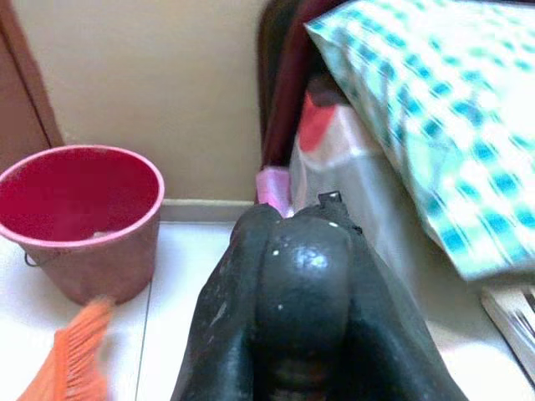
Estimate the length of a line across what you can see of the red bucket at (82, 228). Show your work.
Real size: about 33.9 cm
Opposite edges: (82, 145), (82, 303)
Size in the image = 303 - 145 = 158 px
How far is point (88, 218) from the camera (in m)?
0.819
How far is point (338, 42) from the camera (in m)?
0.443
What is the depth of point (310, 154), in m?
0.508
